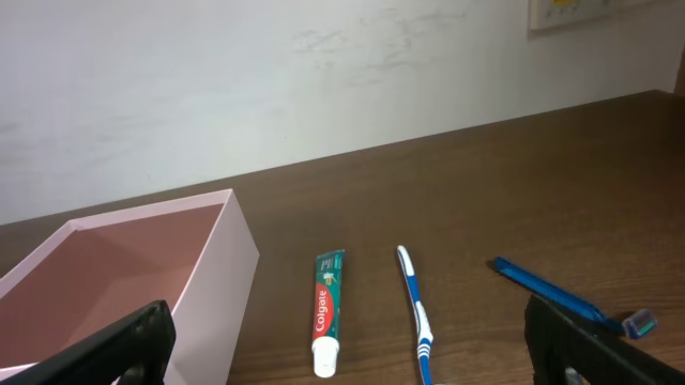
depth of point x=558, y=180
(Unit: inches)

~16.6 inches

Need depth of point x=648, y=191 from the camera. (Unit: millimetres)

~369 millimetres

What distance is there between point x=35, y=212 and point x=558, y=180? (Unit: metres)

~0.897 metres

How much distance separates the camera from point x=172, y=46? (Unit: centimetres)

~53.5 centimetres

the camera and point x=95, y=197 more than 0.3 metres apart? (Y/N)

Y

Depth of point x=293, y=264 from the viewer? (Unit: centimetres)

~38.4 centimetres

